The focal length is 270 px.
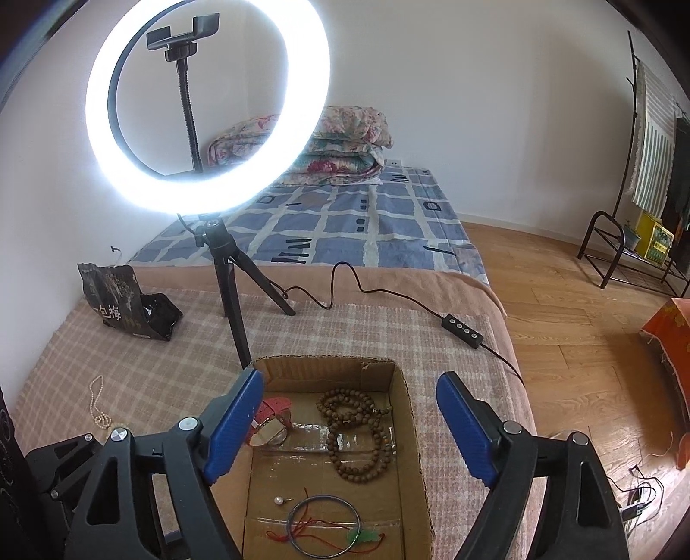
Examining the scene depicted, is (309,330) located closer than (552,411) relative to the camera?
Yes

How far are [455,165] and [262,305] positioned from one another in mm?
1371

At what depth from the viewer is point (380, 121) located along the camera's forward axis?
0.853m

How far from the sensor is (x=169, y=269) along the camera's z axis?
0.529 metres

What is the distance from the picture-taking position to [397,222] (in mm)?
721

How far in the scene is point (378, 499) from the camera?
0.675ft

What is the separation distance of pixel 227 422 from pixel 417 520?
0.194 metres

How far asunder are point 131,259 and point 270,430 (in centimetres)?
75.8

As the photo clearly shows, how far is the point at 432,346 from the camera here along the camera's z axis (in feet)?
1.183

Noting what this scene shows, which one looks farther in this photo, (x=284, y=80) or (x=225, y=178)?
(x=284, y=80)

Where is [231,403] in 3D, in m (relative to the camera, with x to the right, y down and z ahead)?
(-0.041, 0.037, 0.083)

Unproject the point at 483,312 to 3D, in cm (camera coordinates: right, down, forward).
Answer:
(23.5, 2.3, 41.5)

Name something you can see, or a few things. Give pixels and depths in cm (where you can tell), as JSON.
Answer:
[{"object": "small green charm", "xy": [364, 536]}, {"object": "wooden floor", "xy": [560, 310], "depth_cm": 87.8}, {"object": "bed", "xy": [345, 232], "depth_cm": 66.7}, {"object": "shoe shelf", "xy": [625, 254]}]

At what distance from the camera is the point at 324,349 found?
0.361m

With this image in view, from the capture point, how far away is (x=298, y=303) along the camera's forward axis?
43.4 cm

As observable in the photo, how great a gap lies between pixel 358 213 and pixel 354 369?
584mm

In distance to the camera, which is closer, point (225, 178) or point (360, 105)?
point (225, 178)

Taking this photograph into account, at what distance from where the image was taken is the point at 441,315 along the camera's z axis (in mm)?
409
